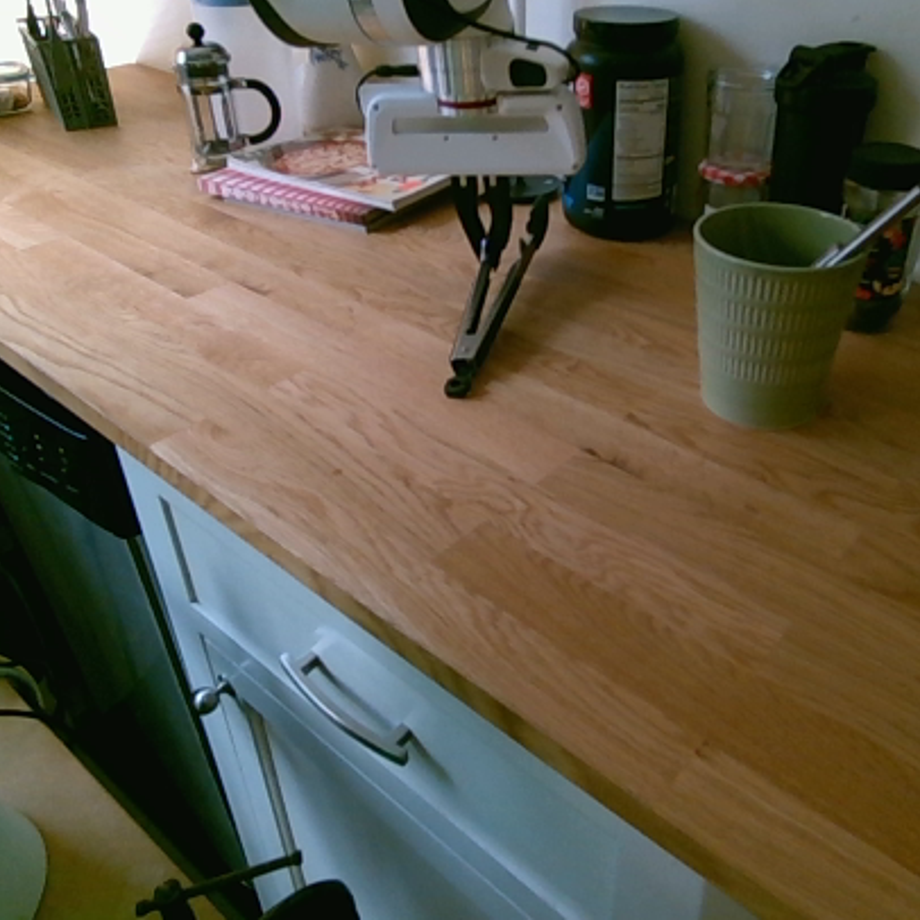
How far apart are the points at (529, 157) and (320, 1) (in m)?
0.221
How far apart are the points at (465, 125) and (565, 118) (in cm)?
9.2
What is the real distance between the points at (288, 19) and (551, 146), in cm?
23.8
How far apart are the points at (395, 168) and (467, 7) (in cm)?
19.6
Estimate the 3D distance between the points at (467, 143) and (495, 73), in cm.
7.6
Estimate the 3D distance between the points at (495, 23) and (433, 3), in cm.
10.9
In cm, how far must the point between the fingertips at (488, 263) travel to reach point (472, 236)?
3.6
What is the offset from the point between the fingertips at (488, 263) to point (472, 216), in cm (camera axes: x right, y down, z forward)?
-1.2, -4.1, -3.6
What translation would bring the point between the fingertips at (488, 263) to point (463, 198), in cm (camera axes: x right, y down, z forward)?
-2.0, -5.6, -4.4
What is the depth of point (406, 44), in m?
0.662
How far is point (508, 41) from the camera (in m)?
0.749
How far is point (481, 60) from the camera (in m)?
0.736
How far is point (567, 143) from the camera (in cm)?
78.0
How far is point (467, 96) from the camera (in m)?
0.750
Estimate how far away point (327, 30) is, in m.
0.670
